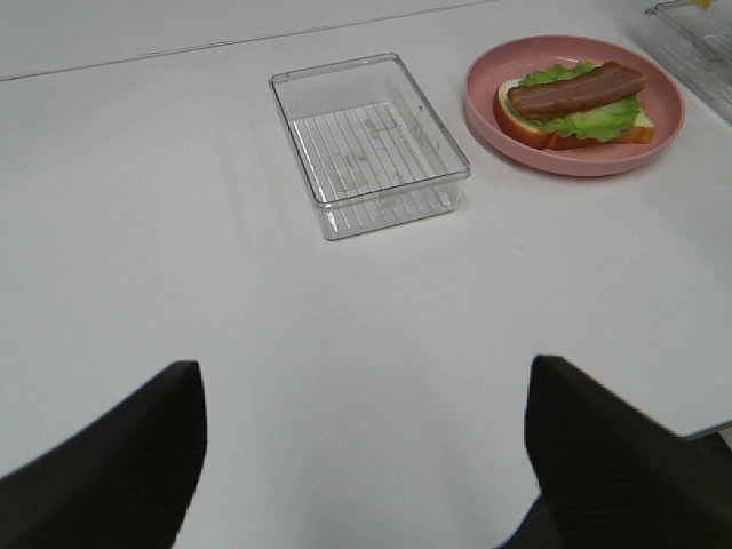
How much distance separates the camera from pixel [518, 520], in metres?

Maybe 0.332 metres.

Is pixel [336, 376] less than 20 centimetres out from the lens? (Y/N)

N

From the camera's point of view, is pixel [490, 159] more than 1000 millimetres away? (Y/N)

N

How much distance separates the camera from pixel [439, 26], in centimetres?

That's 69.9 centimetres.

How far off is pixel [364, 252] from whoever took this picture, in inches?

The depth is 18.3 inches.

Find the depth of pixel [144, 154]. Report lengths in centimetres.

Roughly 54.6 centimetres.

